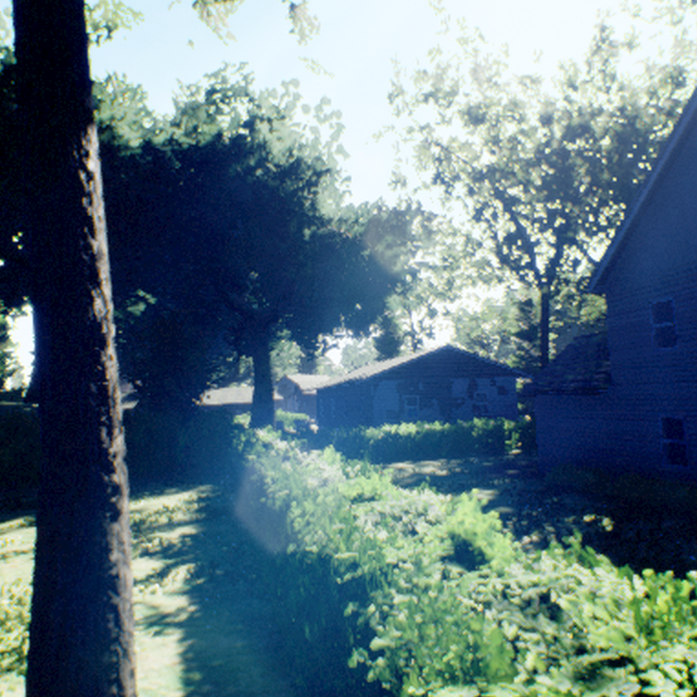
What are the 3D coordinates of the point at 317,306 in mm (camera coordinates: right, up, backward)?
(-2228, 2989, -41898)

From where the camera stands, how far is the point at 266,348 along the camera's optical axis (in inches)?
1813

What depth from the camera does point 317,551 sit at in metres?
5.05

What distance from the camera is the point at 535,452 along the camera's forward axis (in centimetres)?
3286

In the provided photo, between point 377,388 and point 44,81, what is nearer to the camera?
point 44,81

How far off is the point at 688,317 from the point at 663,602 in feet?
52.8

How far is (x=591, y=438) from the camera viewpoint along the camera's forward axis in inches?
828

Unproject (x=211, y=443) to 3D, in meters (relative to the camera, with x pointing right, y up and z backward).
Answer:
(-6.78, -4.71, -28.99)

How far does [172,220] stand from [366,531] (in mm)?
36511

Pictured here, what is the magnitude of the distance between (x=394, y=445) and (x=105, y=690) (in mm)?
28295

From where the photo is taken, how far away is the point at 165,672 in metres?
7.59

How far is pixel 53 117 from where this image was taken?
4433 millimetres

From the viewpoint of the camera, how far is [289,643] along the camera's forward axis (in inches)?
277

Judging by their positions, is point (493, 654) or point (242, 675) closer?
point (493, 654)

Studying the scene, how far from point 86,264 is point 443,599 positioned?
3.42m

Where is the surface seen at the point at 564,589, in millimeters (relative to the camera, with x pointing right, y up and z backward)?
(1272, -1425, -3439)

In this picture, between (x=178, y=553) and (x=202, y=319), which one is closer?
(x=178, y=553)

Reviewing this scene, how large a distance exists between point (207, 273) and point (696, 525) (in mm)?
30469

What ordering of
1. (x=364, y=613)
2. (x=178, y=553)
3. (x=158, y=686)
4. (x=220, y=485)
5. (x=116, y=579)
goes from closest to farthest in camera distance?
(x=364, y=613), (x=116, y=579), (x=158, y=686), (x=178, y=553), (x=220, y=485)

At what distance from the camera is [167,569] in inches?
487

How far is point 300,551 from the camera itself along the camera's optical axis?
19.3 feet

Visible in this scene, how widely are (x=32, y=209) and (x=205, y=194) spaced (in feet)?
109

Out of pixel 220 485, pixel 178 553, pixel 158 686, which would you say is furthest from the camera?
pixel 220 485
